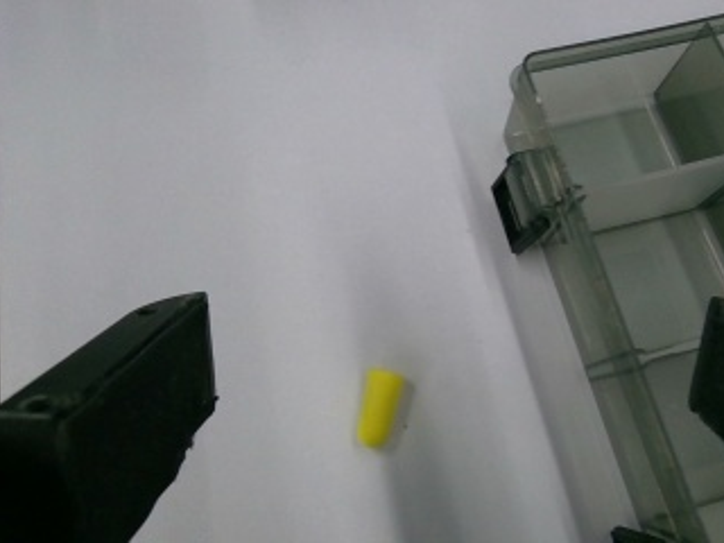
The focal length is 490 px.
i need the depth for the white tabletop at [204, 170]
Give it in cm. 19.9 centimeters
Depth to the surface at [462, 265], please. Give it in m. 0.176 meters
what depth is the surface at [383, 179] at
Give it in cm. 19.0 centimeters
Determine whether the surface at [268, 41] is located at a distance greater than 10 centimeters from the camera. yes
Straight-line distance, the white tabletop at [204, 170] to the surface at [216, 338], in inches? 2.7 inches
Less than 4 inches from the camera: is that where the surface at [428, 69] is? no
